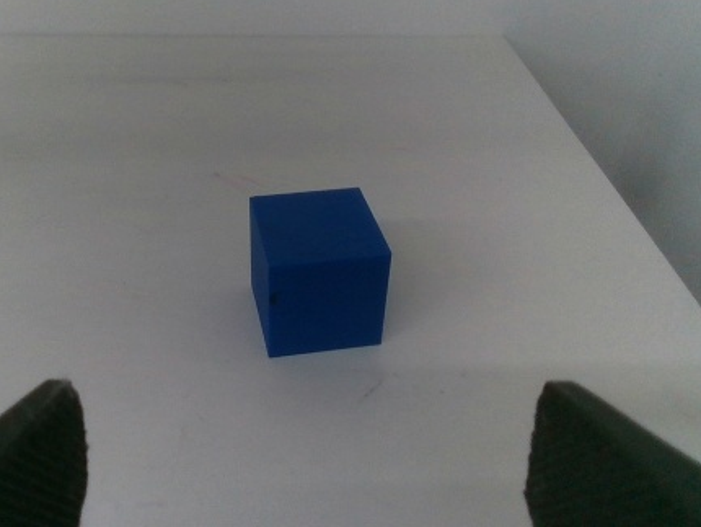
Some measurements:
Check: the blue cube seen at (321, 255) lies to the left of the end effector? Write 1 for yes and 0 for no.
0
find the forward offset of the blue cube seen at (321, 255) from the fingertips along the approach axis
6.6in
